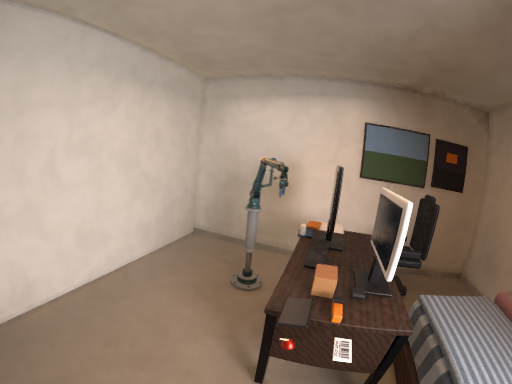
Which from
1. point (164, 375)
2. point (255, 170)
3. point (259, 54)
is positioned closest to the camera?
point (164, 375)

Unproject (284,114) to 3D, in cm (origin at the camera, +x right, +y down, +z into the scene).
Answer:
(41.5, -112.8, 309.7)

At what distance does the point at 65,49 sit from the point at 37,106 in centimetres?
58.4

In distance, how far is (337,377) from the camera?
45.64 inches

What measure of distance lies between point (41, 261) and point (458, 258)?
5.343 metres

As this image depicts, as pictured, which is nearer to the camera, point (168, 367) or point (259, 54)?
point (168, 367)

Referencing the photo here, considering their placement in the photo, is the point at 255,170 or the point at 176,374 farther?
the point at 255,170

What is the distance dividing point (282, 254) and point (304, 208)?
791 mm

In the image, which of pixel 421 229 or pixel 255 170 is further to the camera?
pixel 255 170

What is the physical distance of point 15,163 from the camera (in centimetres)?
102.9

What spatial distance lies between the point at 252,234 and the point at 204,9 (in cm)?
221.2

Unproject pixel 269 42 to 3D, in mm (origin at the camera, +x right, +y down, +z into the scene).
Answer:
(143, -1586, 2000)

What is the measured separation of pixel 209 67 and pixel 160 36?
3.586ft

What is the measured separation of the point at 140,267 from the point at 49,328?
142.6 cm

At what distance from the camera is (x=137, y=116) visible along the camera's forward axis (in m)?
2.295

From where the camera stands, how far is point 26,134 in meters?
1.085

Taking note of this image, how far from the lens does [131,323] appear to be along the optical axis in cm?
148.9

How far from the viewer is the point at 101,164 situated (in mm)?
1943

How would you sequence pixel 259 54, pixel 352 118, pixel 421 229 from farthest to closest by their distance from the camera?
1. pixel 352 118
2. pixel 259 54
3. pixel 421 229

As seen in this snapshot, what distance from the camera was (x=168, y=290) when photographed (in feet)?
6.861

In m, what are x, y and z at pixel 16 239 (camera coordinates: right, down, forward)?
(-2.021, 0.401, 1.064)

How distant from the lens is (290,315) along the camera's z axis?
91.8 centimetres

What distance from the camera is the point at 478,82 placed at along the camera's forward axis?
1.401m
